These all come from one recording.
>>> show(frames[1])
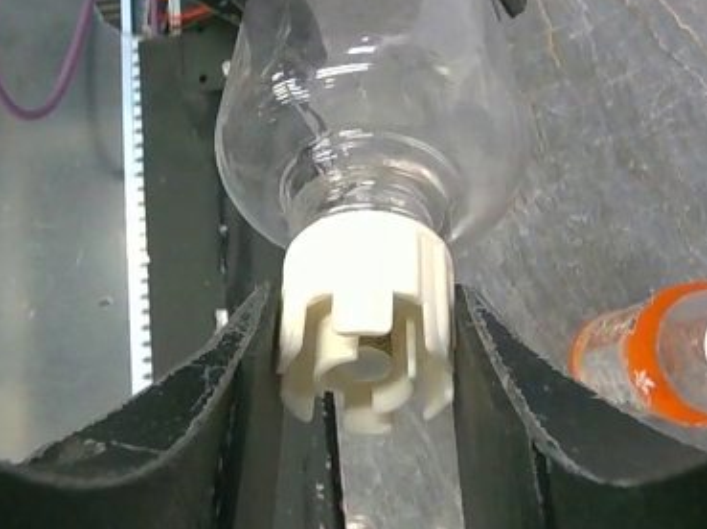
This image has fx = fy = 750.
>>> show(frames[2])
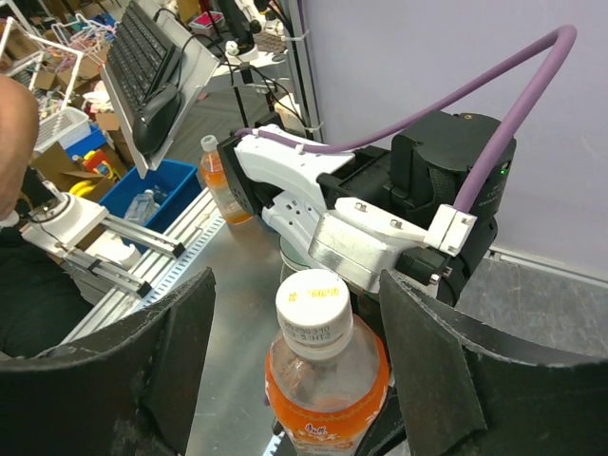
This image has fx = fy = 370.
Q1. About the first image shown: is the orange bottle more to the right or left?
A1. right

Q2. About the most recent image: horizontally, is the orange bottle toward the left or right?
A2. left

